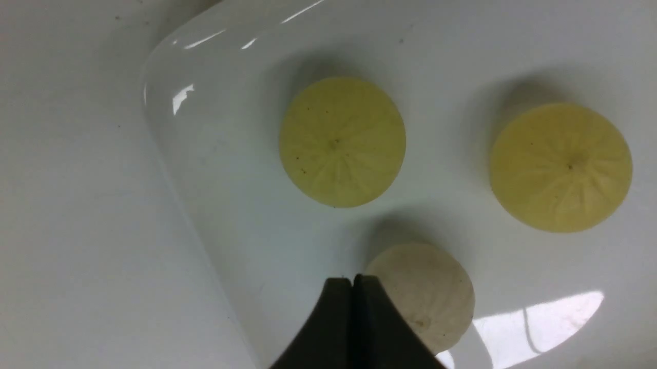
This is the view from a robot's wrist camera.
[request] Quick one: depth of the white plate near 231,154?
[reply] Around 0.228 m.
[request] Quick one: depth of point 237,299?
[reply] Around 0.242 m.
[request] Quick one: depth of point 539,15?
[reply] Around 0.207 m.
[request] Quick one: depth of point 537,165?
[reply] Around 0.184 m.
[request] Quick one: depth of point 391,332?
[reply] Around 0.088 m.
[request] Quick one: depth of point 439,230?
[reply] Around 0.228 m.
